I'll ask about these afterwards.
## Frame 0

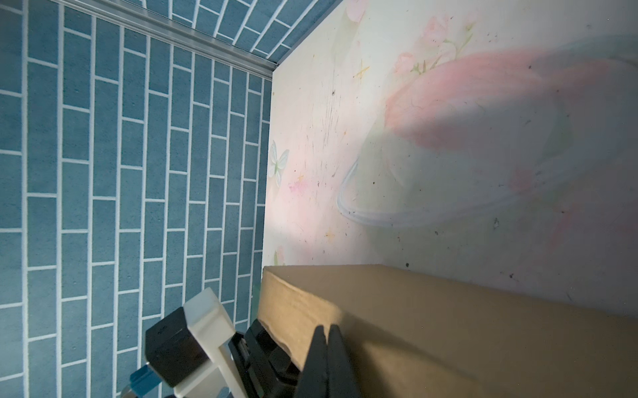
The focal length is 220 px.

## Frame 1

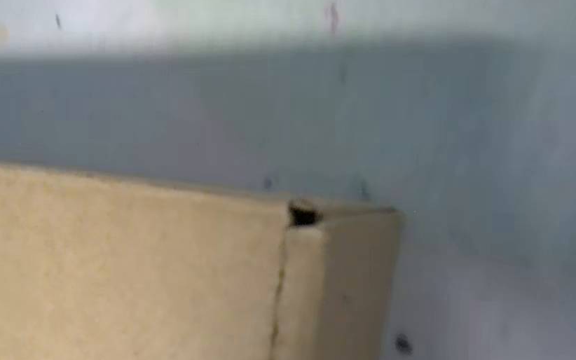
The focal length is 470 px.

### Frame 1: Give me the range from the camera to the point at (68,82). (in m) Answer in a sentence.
The photo places the point at (68,82) at a depth of 0.145 m.

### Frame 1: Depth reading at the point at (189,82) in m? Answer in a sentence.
The z-distance from the camera to the point at (189,82) is 0.125 m.

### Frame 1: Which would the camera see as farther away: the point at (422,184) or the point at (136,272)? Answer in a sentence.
Checking the point at (422,184) against the point at (136,272), the farther from the camera turns out to be the point at (422,184).

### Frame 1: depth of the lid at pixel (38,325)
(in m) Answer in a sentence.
Seen from the camera, the lid at pixel (38,325) lies at a depth of 0.092 m.

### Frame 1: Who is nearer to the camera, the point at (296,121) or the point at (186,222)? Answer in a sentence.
Of the point at (296,121) and the point at (186,222), nearest the camera position is the point at (186,222).

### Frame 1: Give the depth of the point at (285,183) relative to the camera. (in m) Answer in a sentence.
In camera coordinates, the point at (285,183) has a depth of 0.113 m.

